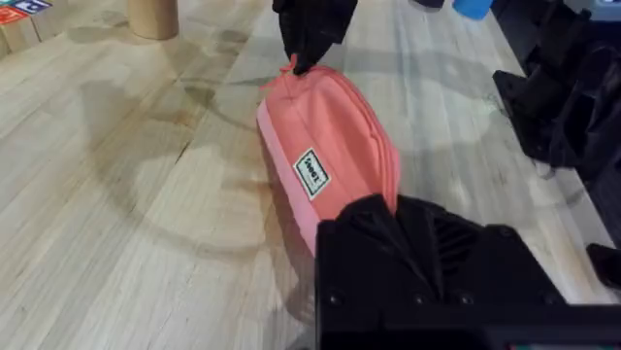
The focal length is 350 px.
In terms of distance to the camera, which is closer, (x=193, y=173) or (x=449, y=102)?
(x=193, y=173)

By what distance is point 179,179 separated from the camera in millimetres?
304

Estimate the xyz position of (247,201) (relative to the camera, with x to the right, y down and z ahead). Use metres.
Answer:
(-0.051, 0.020, 0.304)

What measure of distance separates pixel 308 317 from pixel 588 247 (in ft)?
0.993

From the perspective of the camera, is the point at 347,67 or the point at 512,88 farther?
the point at 512,88

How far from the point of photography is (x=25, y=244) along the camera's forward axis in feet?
0.789

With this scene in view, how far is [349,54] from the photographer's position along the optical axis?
0.517 m

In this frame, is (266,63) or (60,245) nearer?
(60,245)

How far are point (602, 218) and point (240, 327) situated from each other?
16.12 inches

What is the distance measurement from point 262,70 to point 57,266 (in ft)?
0.993

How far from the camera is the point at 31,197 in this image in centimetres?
26.3

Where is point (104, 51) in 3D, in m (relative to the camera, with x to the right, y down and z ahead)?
(-0.229, -0.143, 0.398)

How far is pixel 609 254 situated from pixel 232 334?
36.1cm

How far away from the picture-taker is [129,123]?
0.333 meters

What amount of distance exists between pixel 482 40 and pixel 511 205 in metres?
0.429

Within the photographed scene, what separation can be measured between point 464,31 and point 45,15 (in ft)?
2.179

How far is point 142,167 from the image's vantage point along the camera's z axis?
0.303m

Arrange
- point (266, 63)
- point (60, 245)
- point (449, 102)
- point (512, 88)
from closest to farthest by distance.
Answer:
point (60, 245) → point (266, 63) → point (449, 102) → point (512, 88)

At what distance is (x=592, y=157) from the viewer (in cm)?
45.0

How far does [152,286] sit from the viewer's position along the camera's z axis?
0.240 metres

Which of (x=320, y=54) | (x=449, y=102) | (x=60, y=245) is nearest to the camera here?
(x=60, y=245)

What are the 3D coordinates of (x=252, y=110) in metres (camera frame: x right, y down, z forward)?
(-0.060, -0.074, 0.385)

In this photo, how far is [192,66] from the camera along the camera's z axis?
1.360 ft
